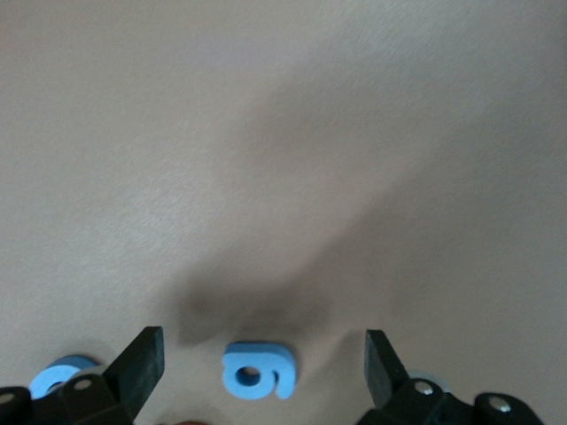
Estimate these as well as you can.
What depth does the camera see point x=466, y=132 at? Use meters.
0.146 m.
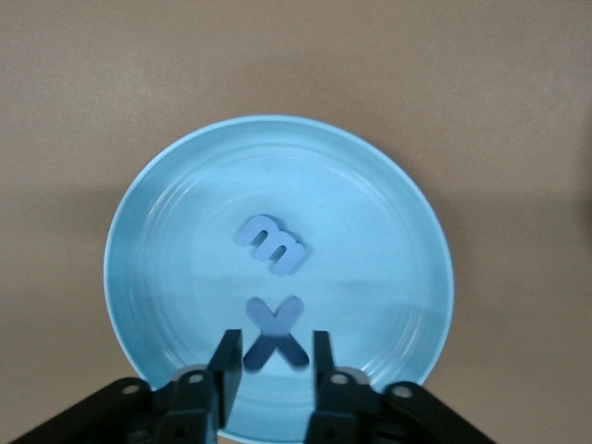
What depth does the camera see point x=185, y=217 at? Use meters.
0.213 m.
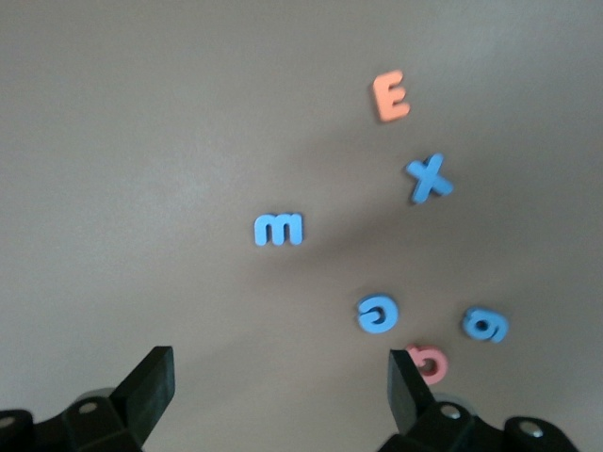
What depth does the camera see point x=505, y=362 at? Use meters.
0.312 m.
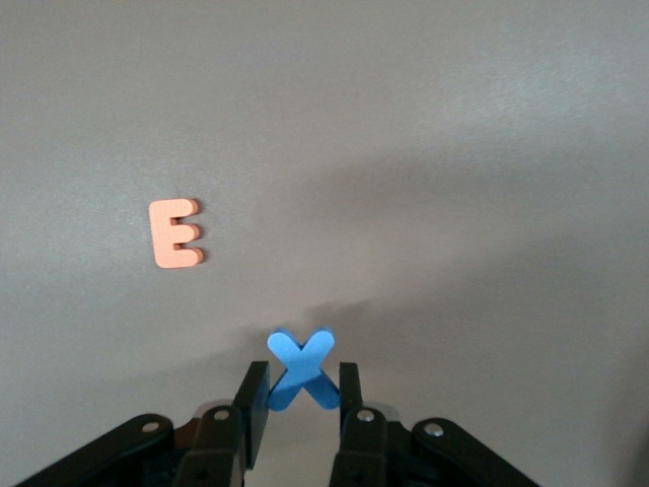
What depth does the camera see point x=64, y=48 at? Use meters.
0.177 m.
